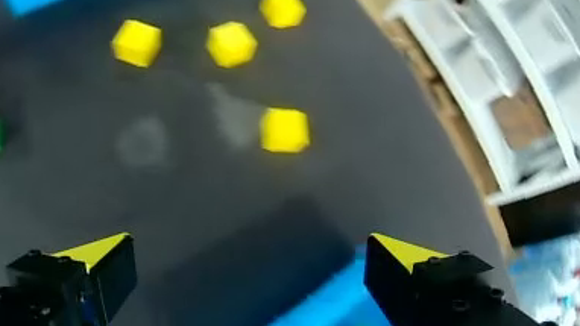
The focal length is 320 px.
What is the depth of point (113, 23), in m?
0.31
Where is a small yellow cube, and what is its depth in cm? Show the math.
Position in the image: (284, 126)
Opposite edges: (261, 130), (308, 130)
Span in the image = 308 - 261 = 47 px
Real span: about 4.4 cm
Distance = focal length * real span / span in the image = 320 * 4.4 / 47 = 30.0 cm
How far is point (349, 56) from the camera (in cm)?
37.6
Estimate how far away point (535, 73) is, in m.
0.92
